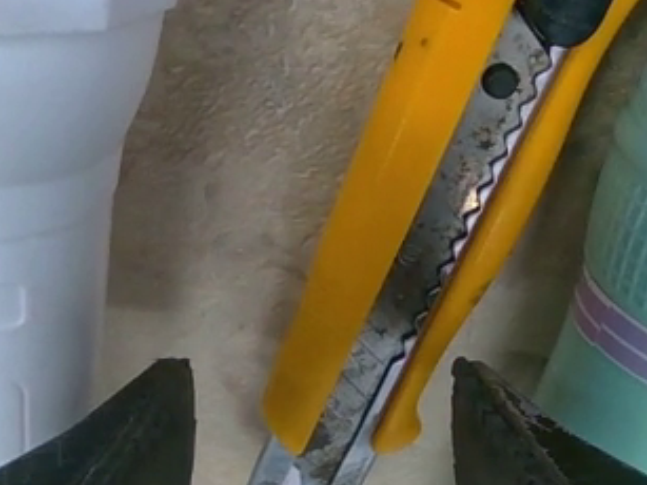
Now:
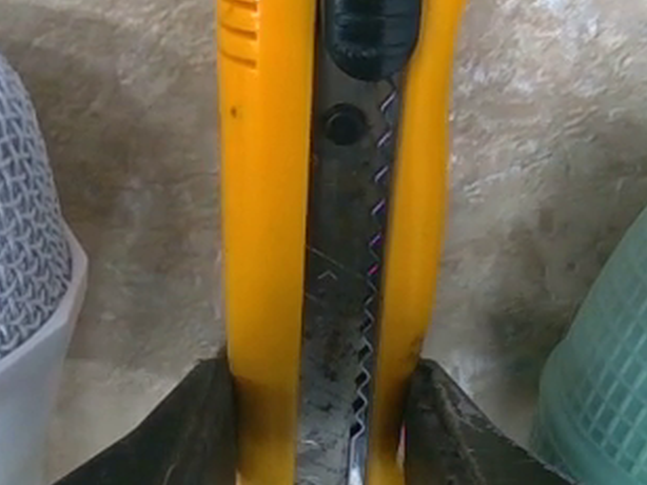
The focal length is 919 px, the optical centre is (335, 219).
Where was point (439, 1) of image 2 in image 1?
moved
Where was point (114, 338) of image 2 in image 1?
[176, 98]
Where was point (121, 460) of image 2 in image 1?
on the gripper
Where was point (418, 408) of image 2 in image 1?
on the gripper
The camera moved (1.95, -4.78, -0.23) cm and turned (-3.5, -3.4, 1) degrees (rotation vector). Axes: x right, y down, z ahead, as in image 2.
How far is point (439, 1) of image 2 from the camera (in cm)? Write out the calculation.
Match in image 1: it moved, so can't triangulate
Depth by eye ≈ 10.0 cm
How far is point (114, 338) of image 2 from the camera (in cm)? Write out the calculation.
Match in image 1: (176, 98)
Lens distortion: small
With the camera's turn undone = (176, 98) rotated by (3.5, 3.4, -1) degrees = (228, 44)
Parallax in y = 44 - 338 = -294 px
Pixels from centre = 44 - 219 = -175 px
Depth = (focal length * move down - pixels from centre * move ahead) / parallax = (919 * (-4.78) - (-175) * (-0.23)) / (-294) = (-4392.82 - 40.25) / (-294) = -4433.07 / (-294) = 15.1 cm
